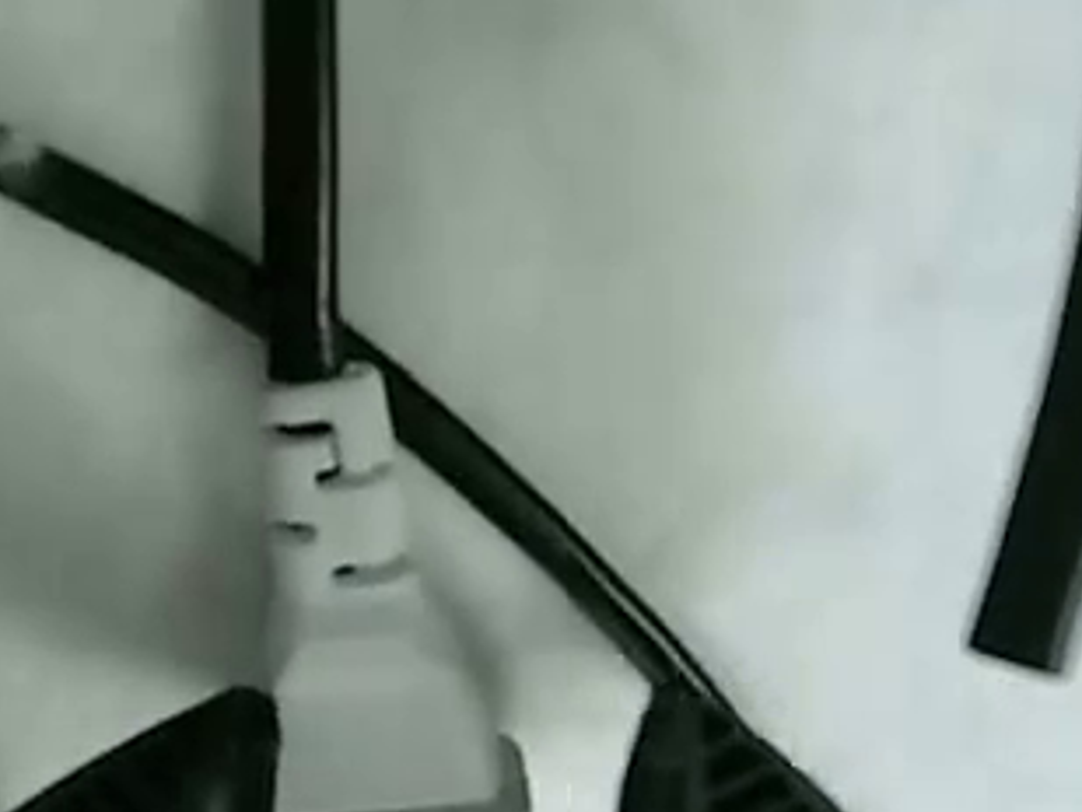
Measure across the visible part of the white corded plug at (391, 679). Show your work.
Actual size ~ 1.5 cm
Endpoints: (275, 681), (474, 678)
Apparent size = sqrt((474 - 275)**2 + (681 - 678)**2) = 199 px
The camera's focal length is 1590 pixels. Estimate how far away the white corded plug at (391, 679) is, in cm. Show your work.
Distance from the camera = focal length * actual size / apparent size = 1590 * 1.5 / 199 = 12.0 cm
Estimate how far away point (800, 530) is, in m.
0.127
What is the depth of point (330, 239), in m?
0.111
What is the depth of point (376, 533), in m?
0.115
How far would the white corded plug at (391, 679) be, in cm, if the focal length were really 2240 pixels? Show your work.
Distance from the camera = focal length * actual size / apparent size = 2240 * 1.5 / 199 = 16.9 cm
